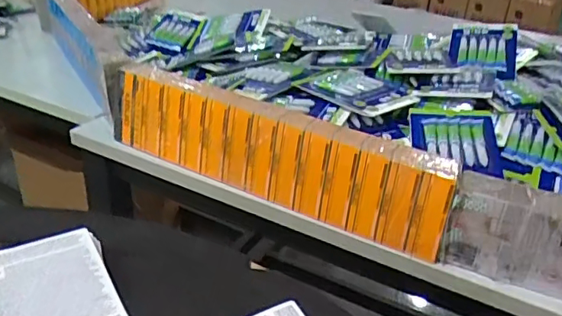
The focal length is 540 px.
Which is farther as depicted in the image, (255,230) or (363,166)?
(255,230)

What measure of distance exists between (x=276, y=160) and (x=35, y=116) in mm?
540

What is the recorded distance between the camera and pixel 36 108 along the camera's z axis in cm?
97.4

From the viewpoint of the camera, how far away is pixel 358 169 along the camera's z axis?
0.64m

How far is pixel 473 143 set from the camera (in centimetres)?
70.4

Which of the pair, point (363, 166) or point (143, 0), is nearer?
point (363, 166)

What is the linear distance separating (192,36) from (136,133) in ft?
1.40

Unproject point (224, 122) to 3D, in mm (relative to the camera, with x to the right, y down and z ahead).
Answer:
(-77, -49, 736)

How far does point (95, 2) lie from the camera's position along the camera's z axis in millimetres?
1366

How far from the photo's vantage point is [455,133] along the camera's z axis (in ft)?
2.38

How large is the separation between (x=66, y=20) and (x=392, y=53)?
0.61m

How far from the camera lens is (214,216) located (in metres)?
0.80

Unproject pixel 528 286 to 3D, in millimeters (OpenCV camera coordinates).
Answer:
(282, 147, 607)

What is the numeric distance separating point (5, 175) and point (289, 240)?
1915 millimetres

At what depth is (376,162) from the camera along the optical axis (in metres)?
0.63

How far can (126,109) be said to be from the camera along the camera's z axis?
826mm

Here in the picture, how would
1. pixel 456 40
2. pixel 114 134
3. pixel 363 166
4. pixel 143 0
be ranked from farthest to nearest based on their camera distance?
pixel 143 0 > pixel 456 40 > pixel 114 134 > pixel 363 166

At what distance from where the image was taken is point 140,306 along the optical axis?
55.6cm

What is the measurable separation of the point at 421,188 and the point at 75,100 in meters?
0.65

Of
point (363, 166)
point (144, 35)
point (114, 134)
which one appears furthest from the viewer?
point (144, 35)

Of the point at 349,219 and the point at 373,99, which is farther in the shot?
the point at 373,99

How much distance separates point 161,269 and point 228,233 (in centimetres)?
21.3

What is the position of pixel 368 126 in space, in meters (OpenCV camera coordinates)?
(0.126, -0.046, 0.772)
